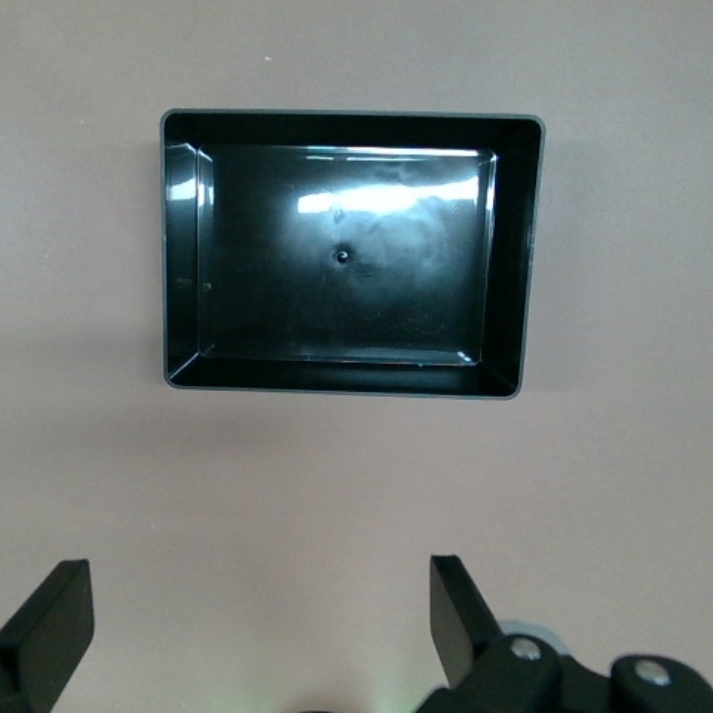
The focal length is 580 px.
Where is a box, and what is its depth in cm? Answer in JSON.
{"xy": [523, 253], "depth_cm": 52.1}
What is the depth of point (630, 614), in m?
0.645
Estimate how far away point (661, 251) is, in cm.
57.5
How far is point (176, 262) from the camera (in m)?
0.549
